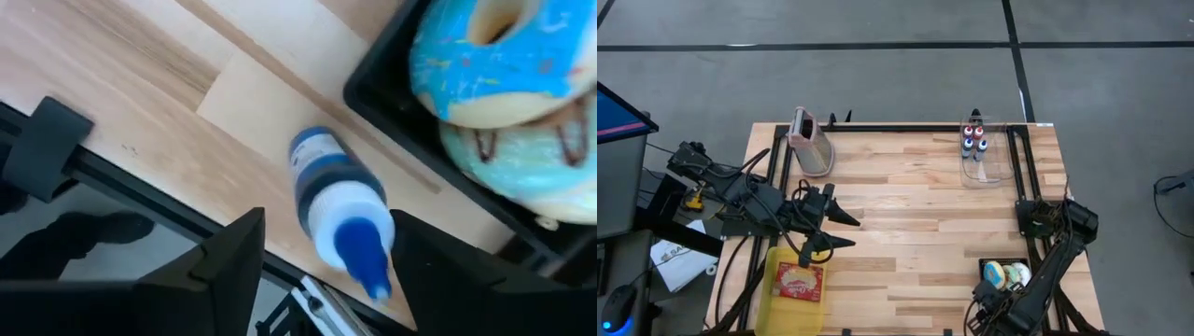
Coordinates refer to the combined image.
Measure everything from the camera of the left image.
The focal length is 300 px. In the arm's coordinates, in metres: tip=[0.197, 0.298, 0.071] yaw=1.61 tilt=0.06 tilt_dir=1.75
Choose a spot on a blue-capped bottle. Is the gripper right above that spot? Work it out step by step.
Blue-capped bottle: pixel (338, 210)
Going straight down, the gripper lands at: (328, 220)
Gap right in the image: about 0.001 m
Gap up in the image: about 0.010 m
Image right, in the arm's axes = (cos(yaw), sin(yaw)) = (cos(1.61), sin(1.61)) = (-0.039, 0.999)
Image up, in the arm's axes = (-sin(yaw), cos(yaw)) = (-0.999, -0.039)
Move = gap right * image right + gap up * image up = 0.001 * (-0.039, 0.999) + 0.010 * (-0.999, -0.039) = (-0.010, 0.001) m
Target = tip + move = (0.197, 0.298) + (-0.010, 0.001) = (0.187, 0.299) m
Length of the move = sqrt((-0.010)^2 + 0.001^2) = 0.010 m
Lined up (within 0.02 m)? 0.010 < 0.02, so yes
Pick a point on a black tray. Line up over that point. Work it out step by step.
Black tray: pixel (401, 98)
Going straight down, the gripper lands at: (328, 220)
Gap right in the image: about 0.052 m
Gap up in the image: about 0.034 m
Image right, in the arm's axes = (cos(yaw), sin(yaw)) = (cos(1.61), sin(1.61)) = (-0.039, 0.999)
Image up, in the arm's axes = (-sin(yaw), cos(yaw)) = (-0.999, -0.039)
Move = gap right * image right + gap up * image up = 0.052 * (-0.039, 0.999) + 0.034 * (-0.999, -0.039) = (-0.036, 0.051) m
Target = tip + move = (0.197, 0.298) + (-0.036, 0.051) = (0.161, 0.349) m
Length of the move = sqrt((-0.036)^2 + 0.051^2) = 0.062 m
Lined up before moving (within 0.02 m)? 0.062 >= 0.02, so no
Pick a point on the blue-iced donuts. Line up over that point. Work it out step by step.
Blue-iced donuts: pixel (509, 55)
Going straight down, the gripper lands at: (328, 220)
Gap right in the image: about 0.066 m
Gap up in the image: about 0.056 m
Image right, in the arm's axes = (cos(yaw), sin(yaw)) = (cos(1.61), sin(1.61)) = (-0.039, 0.999)
Image up, in the arm's axes = (-sin(yaw), cos(yaw)) = (-0.999, -0.039)
Move = gap right * image right + gap up * image up = 0.066 * (-0.039, 0.999) + 0.056 * (-0.999, -0.039) = (-0.059, 0.064) m
Target = tip + move = (0.197, 0.298) + (-0.059, 0.064) = (0.138, 0.362) m
Length of the move = sqrt((-0.059)^2 + 0.064^2) = 0.087 m
Lined up before moving (within 0.02 m)? 0.087 >= 0.02, so no
